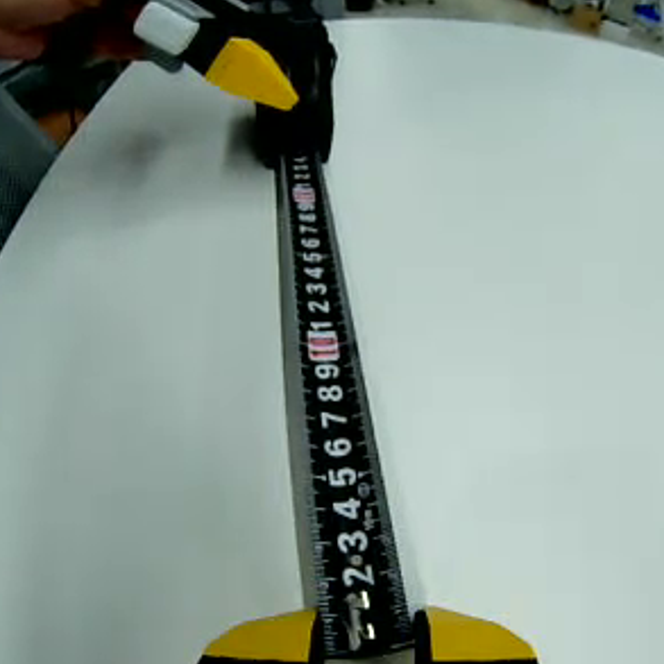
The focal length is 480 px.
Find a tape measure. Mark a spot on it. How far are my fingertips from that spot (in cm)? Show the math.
Where the fingertips would meet: at (384, 589), depth: about 12.5 cm
Tape measure: at (343, 508), depth: about 14.0 cm
Forward = object depth - fingertip depth = 14.0 - 12.5 = 1.5 cm
Right of the fingertips: about -1.2 cm
Down from the fingertips: about -2.0 cm
Distance = sqrt(forward^2 + right^2 + down^2) = sqrt(1.5^2 + (-1.2)^2 + (-2.0)^2) = 2.8 cm
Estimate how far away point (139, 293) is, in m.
0.203
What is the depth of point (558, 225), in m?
0.223
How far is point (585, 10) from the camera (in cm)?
291.8
